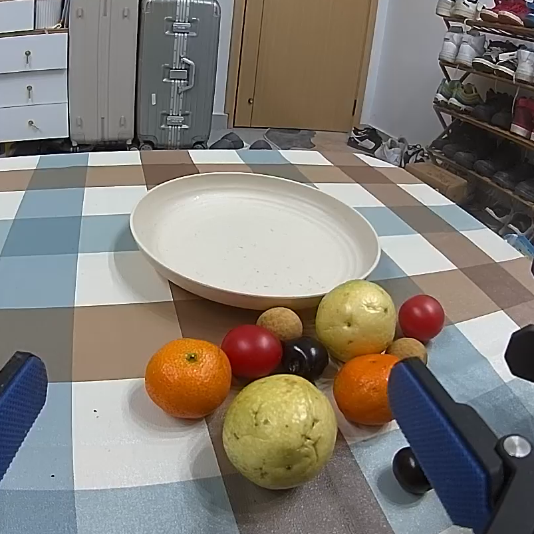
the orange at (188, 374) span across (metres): 0.040
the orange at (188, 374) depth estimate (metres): 0.176
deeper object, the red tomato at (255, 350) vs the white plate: white plate
